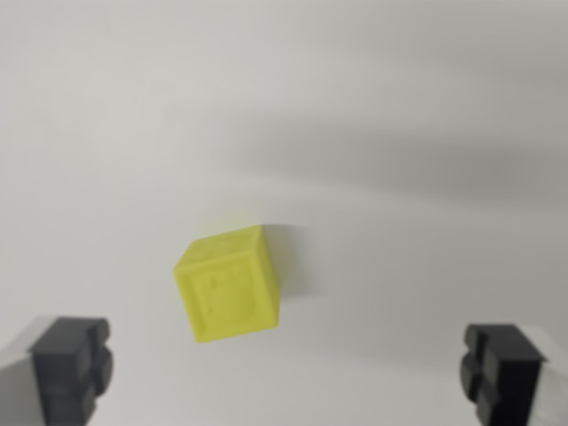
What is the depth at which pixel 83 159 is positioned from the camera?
0.317m

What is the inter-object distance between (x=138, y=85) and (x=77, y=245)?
126mm

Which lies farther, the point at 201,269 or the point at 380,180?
the point at 380,180

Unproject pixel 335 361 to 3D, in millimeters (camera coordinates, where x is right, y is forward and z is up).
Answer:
(34, 355, -116)

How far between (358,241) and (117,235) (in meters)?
0.177

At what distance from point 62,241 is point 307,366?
20.8 centimetres

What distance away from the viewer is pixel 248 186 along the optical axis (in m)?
0.320

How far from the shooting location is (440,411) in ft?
1.194

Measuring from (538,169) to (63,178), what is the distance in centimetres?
33.3

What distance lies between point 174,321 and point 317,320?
0.110 metres

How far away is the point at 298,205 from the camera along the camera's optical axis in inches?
12.71

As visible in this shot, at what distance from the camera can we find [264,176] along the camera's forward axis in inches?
12.51

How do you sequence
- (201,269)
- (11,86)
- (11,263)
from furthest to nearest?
1. (11,263)
2. (11,86)
3. (201,269)

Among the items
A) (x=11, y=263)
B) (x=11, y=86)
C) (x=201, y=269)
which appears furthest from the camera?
(x=11, y=263)

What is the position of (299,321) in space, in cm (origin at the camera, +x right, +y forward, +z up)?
(0.6, 34.6, -8.3)

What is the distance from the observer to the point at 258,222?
0.327m

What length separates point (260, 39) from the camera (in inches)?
11.61

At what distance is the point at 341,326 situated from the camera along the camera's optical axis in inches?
13.65

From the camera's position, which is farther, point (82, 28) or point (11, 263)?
point (11, 263)

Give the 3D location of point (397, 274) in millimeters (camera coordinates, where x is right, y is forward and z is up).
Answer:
(79, 335, -45)

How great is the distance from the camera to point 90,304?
1.136 ft

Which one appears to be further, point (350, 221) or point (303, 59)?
point (350, 221)

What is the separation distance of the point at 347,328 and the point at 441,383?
0.291 feet
